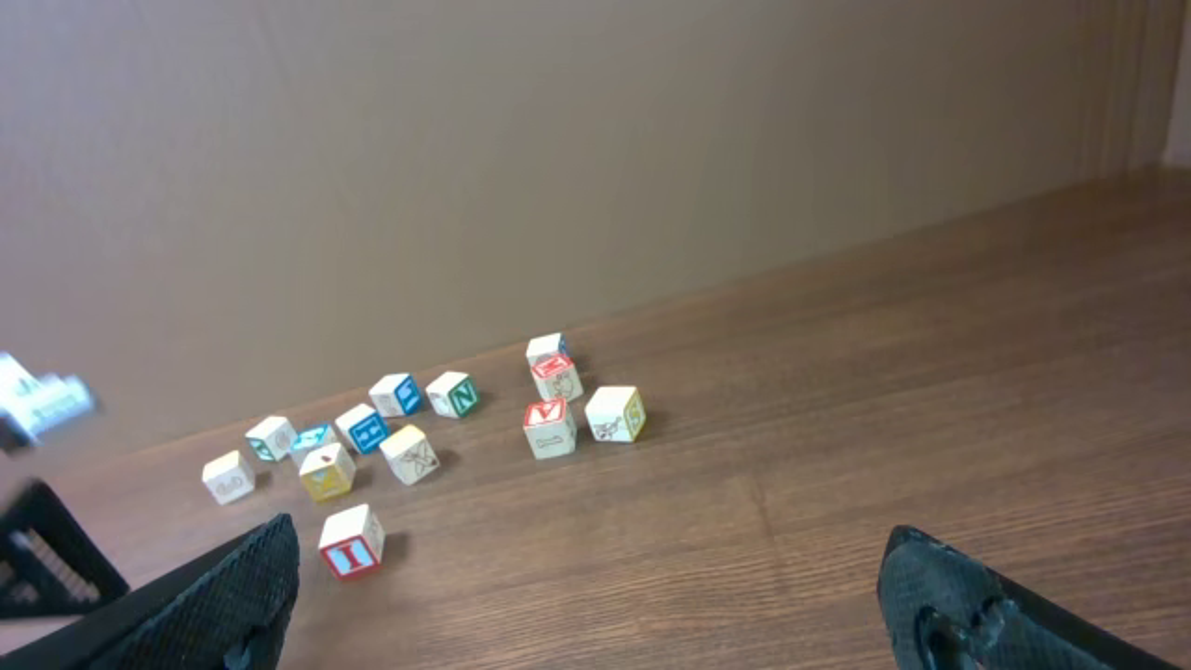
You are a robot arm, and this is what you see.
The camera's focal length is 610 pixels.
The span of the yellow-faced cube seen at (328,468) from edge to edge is 39 millimetres.
